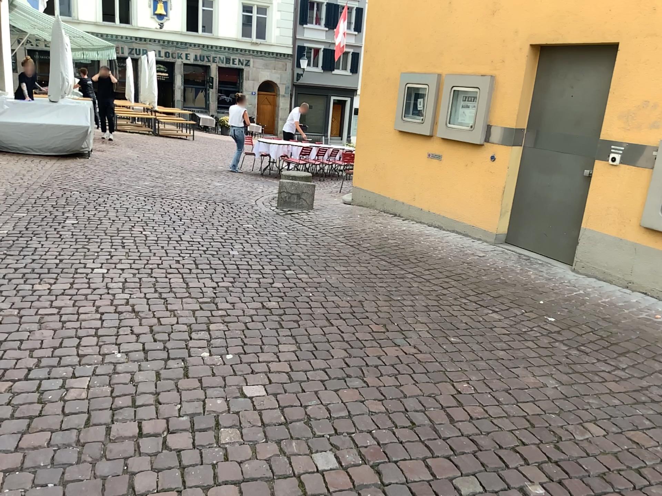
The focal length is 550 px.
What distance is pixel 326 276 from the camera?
452 centimetres

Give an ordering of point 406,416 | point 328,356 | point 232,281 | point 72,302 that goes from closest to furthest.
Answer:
point 406,416, point 328,356, point 72,302, point 232,281

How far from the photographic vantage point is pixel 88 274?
3.97 metres

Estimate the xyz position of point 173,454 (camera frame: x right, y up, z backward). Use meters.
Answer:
(-0.57, -0.77, -2.07)

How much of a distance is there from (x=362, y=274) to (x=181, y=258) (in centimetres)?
152

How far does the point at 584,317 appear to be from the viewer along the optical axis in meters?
4.05

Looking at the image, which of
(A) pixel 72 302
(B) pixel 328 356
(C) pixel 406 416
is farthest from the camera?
(A) pixel 72 302

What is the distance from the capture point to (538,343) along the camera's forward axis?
11.5 ft

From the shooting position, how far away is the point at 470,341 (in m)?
3.44

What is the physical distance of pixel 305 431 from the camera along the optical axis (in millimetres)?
2293

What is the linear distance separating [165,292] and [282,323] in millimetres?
895

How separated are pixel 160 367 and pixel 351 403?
0.95 meters

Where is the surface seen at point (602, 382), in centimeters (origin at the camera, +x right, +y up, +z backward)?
(153, -74, -304)

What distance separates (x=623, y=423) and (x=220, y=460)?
1.90m

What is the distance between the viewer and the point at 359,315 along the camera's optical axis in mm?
3711

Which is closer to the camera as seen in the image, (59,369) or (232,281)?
(59,369)

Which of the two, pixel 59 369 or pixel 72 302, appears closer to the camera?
pixel 59 369

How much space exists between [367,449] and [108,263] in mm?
2818

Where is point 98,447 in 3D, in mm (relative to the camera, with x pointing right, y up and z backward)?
(-851, -745, -2064)

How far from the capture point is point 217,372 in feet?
8.90

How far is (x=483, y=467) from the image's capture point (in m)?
2.18

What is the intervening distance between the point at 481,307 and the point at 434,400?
62.6 inches

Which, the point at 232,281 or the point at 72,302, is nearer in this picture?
the point at 72,302
